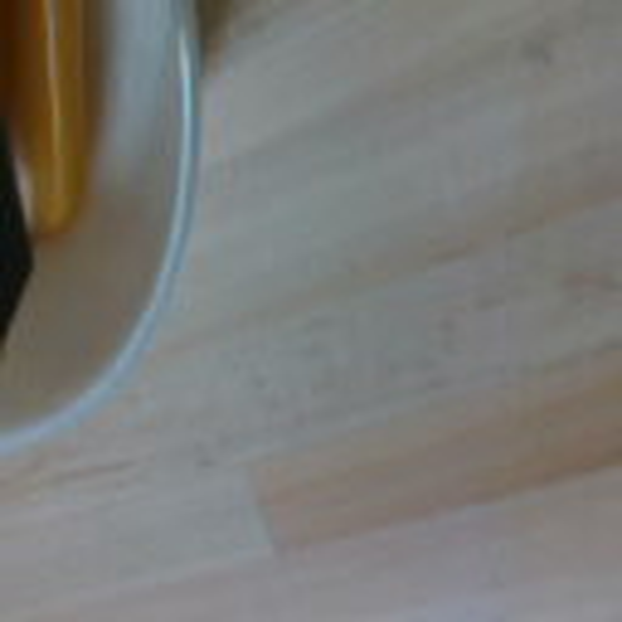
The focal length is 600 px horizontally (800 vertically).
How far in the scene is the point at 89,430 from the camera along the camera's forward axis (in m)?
0.185

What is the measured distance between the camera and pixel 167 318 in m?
0.169

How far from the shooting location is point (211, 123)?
0.475 feet

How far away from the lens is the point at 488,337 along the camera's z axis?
170 mm

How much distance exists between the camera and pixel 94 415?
0.600 feet

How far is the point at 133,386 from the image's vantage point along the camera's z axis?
7.01 inches

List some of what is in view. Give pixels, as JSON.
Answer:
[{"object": "hot dog", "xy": [51, 123]}]
